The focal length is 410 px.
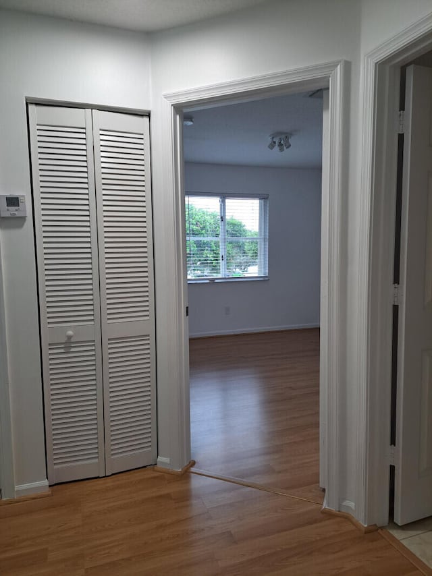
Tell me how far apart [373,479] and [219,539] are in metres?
0.77

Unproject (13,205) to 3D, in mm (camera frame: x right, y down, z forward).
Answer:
(-1043, -426, 2119)

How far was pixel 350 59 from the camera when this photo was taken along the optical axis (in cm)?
186

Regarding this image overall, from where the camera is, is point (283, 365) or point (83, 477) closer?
point (83, 477)

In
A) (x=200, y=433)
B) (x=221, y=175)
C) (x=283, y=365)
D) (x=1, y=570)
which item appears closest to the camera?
(x=1, y=570)

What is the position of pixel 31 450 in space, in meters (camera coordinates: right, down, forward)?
(-1.00, 0.88, 2.24)

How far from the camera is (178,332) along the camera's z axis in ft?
7.79

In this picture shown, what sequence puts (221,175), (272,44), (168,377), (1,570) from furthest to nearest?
(221,175), (168,377), (272,44), (1,570)

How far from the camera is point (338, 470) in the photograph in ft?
6.62

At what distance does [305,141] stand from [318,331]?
2.97 m

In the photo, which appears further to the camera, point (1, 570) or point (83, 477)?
point (83, 477)

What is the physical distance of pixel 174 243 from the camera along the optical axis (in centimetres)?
233

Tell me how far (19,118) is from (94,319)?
112cm

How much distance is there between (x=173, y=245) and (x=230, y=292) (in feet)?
12.9

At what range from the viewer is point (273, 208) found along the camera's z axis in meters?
6.34

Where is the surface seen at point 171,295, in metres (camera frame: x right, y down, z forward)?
(-0.26, 0.04, 2.37)

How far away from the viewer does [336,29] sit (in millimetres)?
1882

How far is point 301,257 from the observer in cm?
661

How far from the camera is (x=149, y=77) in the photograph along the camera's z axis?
231 centimetres

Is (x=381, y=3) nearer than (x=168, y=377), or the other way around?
(x=381, y=3)

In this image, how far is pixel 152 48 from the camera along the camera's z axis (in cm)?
229

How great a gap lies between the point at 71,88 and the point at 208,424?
242cm

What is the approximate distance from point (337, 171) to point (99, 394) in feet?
5.74
